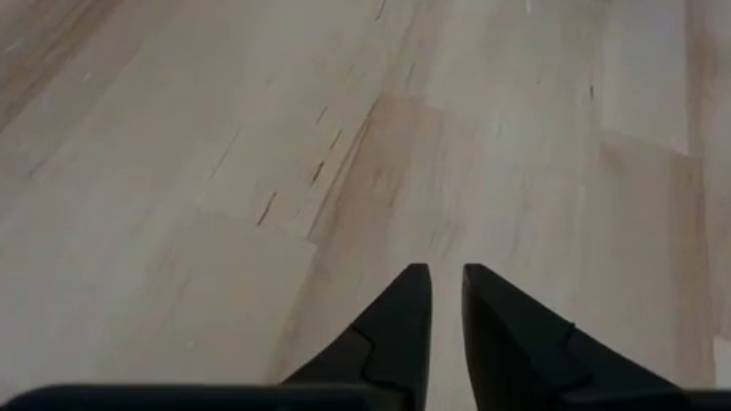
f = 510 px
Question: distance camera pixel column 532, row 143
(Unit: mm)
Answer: It's roughly 201 mm from the lens.

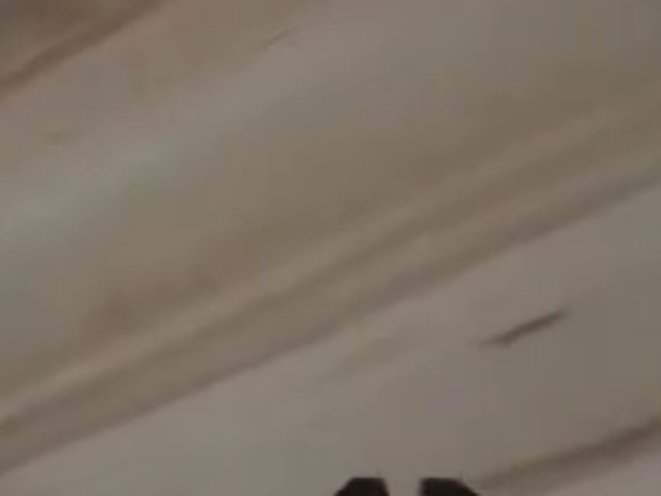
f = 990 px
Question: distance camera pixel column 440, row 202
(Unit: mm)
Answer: It's roughly 286 mm from the lens.

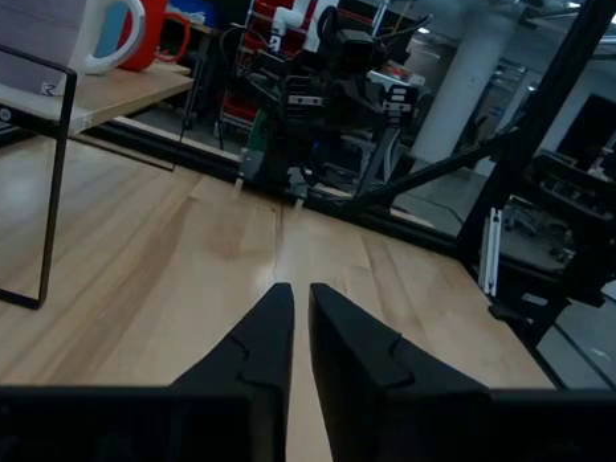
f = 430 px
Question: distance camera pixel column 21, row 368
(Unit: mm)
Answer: It's roughly 249 mm from the lens.

